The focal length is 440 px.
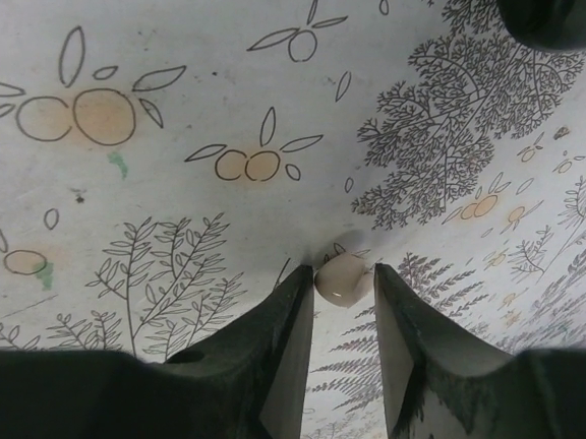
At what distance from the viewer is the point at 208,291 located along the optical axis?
13.9 centimetres

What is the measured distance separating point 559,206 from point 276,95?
0.151 metres

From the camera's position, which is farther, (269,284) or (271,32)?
(269,284)

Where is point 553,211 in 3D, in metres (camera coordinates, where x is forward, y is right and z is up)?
(0.187, 0.119, 0.003)

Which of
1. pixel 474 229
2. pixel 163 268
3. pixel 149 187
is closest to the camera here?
pixel 149 187

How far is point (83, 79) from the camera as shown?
0.083m

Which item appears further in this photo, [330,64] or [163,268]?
[163,268]

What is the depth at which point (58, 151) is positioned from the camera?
0.092 meters

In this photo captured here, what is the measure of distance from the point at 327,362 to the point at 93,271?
128 millimetres

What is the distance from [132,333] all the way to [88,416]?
0.117 meters

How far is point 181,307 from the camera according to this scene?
0.462 ft

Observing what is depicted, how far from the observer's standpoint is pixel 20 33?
0.247 ft

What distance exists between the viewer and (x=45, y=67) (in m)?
0.080

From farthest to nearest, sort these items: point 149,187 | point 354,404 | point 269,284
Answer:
point 354,404 > point 269,284 > point 149,187

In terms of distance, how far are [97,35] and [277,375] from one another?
0.216 ft

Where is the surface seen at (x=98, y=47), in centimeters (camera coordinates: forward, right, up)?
(8.0, -3.4, 3.0)

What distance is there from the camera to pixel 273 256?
0.139 metres

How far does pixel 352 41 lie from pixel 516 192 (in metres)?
0.105

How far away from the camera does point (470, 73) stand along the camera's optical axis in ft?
0.368

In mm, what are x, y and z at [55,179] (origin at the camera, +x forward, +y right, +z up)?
(96, -48, 8)

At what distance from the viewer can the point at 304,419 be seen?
25.6cm

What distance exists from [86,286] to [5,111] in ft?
0.171
